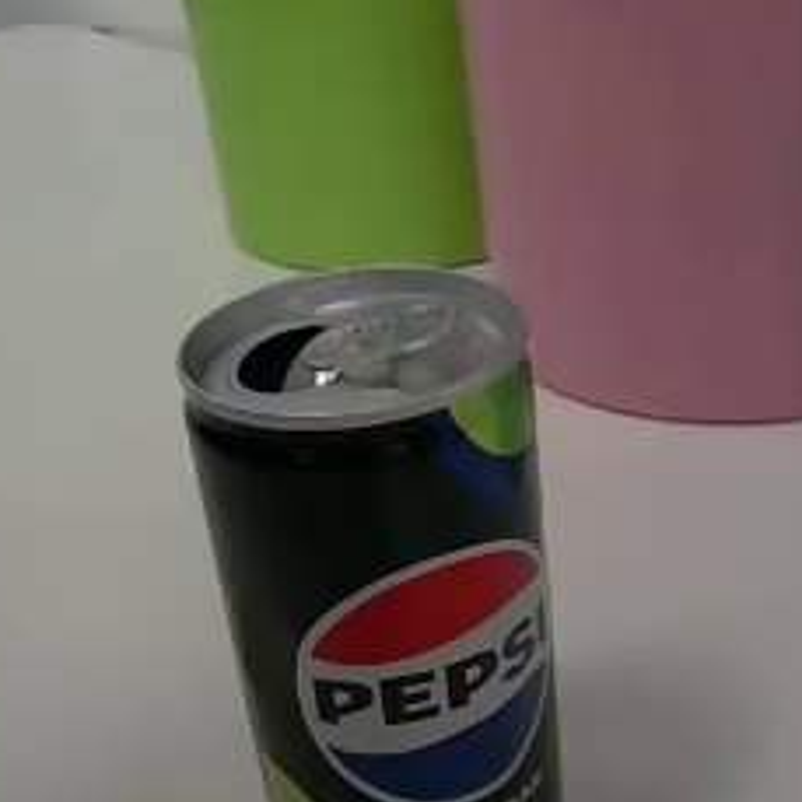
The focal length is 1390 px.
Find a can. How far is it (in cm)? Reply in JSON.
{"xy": [369, 492], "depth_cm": 18.8}
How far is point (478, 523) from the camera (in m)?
0.197
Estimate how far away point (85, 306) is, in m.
0.496
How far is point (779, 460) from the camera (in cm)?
36.3
